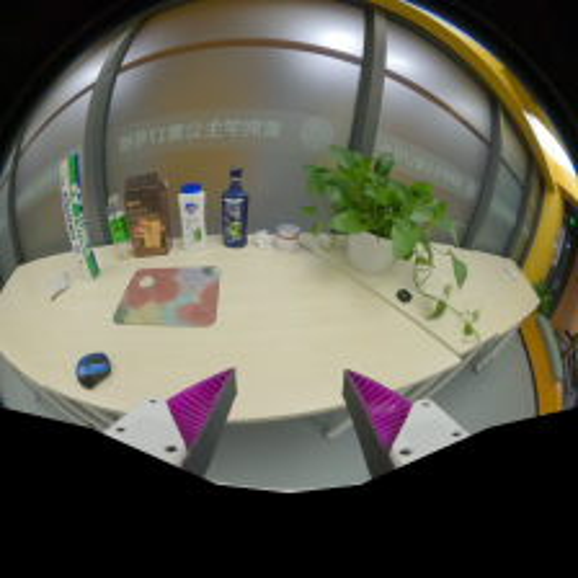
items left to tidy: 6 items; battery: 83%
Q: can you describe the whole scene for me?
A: a pale wooden desk stands against frosted glass panels, with a row of bottles and containers along its back edge and a leafy potted plant on the right. a flowery mouse pad and a blue and black mouse sit on the left side. two gripper fingers with purple ridged inner faces reach in from the bottom.
Q: Could you estimate how far the white bottle near 192,218 is from the camera? Answer in cm.
A: ~57.6 cm
Q: How far is the white bottle near 192,218 located from the potted plant near 375,207? Answer in cm.
A: ~49.1 cm
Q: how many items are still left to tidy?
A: 6 items
Q: depth check: the pale desk near 285,349 beyond the point at 408,176? Answer yes or no.
A: no
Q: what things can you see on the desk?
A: there's a long green and white tube, a small green bottle, a brown box, a white bottle with a blue cap, a dark blue pump bottle, a small jar, a potted plant, a mouse pad, a mouse and a few small bits.
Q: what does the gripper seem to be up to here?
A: it's empty and open in front of the desk, maybe about to move the mouse onto the mouse pad.
Q: What's the camera depth reading for the reddish mouse mat near 169,295? Answer in cm.
A: ~47.8 cm
